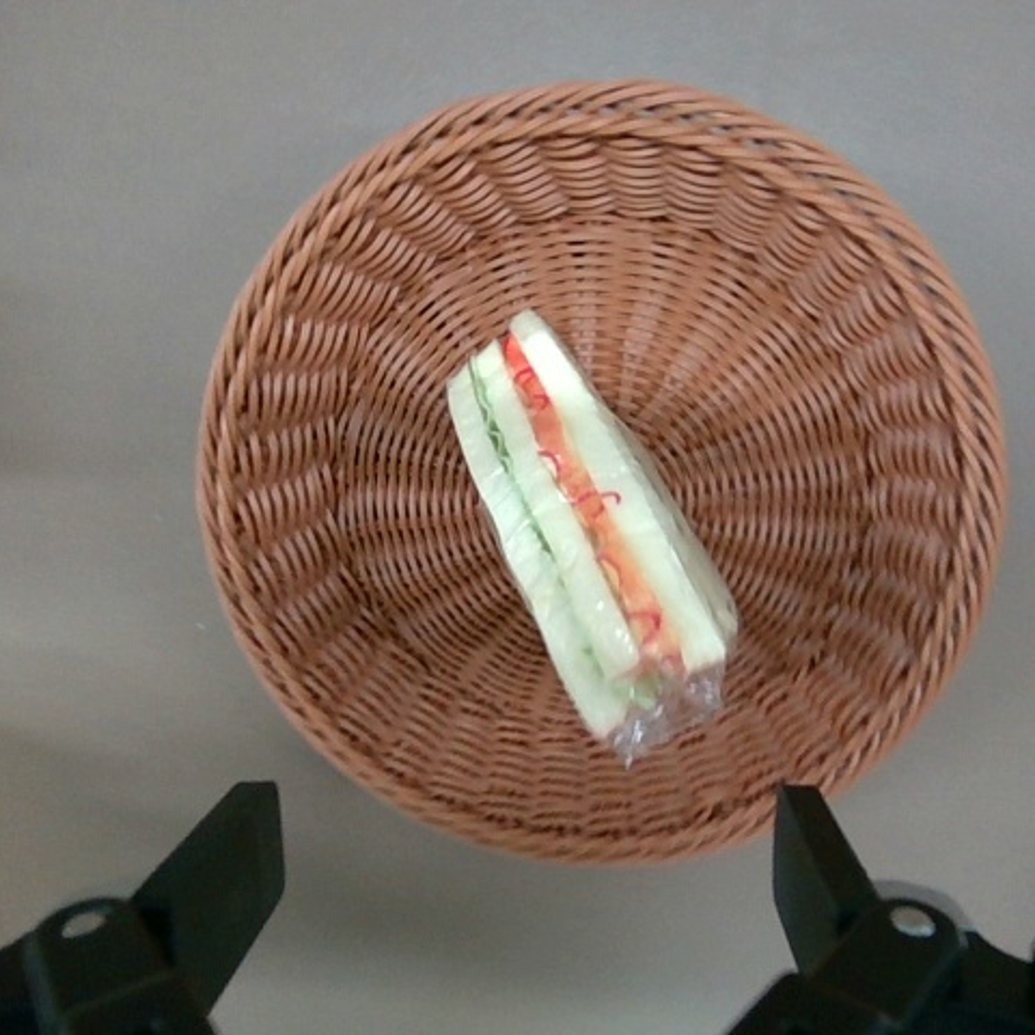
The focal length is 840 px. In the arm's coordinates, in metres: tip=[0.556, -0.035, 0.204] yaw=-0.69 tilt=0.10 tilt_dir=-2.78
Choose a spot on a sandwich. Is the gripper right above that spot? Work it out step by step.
Sandwich: pixel (589, 540)
Where the gripper would land: (568, 628)
Offset right in the picture ~ 0.006 m
Offset up in the picture ~ 0.023 m
Picture right, in the arm's axes = (cos(yaw), sin(yaw)) = (cos(-0.69), sin(-0.69)) = (0.771, -0.637)
Picture up, in the arm's axes = (-sin(yaw), cos(yaw)) = (0.637, 0.771)
Move = offset right * picture right + offset up * picture up = 0.006 * (0.771, -0.637) + 0.023 * (0.637, 0.771) = (0.019, 0.014) m
Goal = tip + move = (0.556, -0.035) + (0.019, 0.014) = (0.575, -0.021) m
Length of the move = sqrt(0.019**2 + 0.014**2) = 0.024 m
Lined up (within 0.02 m)? 0.024 >= 0.02, so no
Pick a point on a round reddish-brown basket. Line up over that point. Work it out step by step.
Round reddish-brown basket: pixel (333, 326)
Where the gripper would land: (568, 628)
Offset right in the picture ~ -0.093 m
Offset up in the picture ~ 0.088 m
Picture right, in the arm's axes = (cos(yaw), sin(yaw)) = (cos(-0.69), sin(-0.69)) = (0.771, -0.637)
Picture up, in the arm's axes = (-sin(yaw), cos(yaw)) = (0.637, 0.771)
Move = offset right * picture right + offset up * picture up = -0.093 * (0.771, -0.637) + 0.088 * (0.637, 0.771) = (-0.016, 0.127) m
Goal = tip + move = (0.556, -0.035) + (-0.016, 0.127) = (0.540, 0.092) m
Length of the move = sqrt((-0.016)**2 + 0.127**2) = 0.128 m
Already lined up (within 0.02 m)? 0.128 >= 0.02, so no
